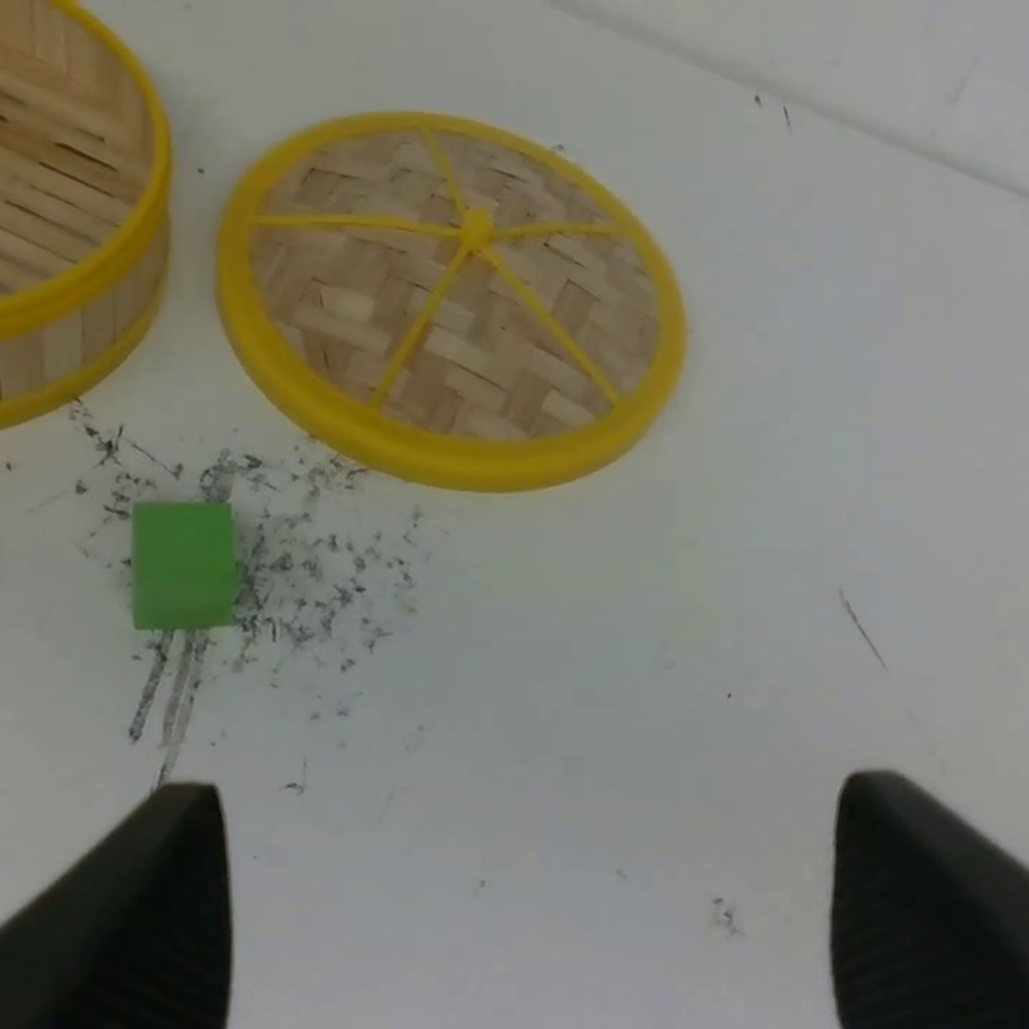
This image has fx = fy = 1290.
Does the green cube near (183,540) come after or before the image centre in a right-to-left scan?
after
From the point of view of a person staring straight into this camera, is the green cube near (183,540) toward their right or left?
right
